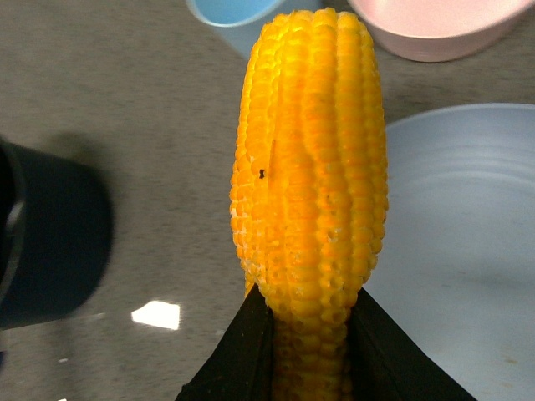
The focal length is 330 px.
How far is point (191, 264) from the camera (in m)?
0.290
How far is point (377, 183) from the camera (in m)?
0.082
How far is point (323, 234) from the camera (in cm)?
7.5
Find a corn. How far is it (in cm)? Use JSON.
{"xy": [309, 204], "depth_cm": 7.6}
